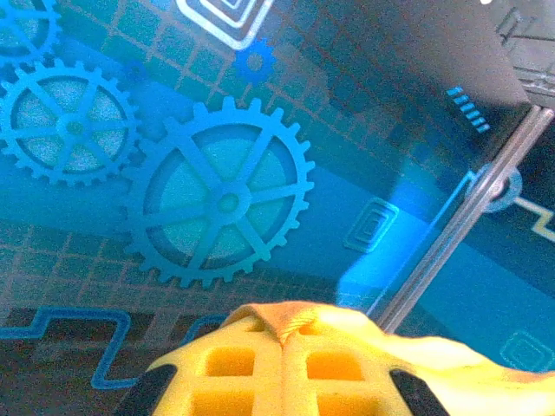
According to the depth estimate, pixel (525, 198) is 0.741m from the camera.
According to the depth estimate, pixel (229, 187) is 0.454m from the camera.
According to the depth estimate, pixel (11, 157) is 0.311m from the camera.
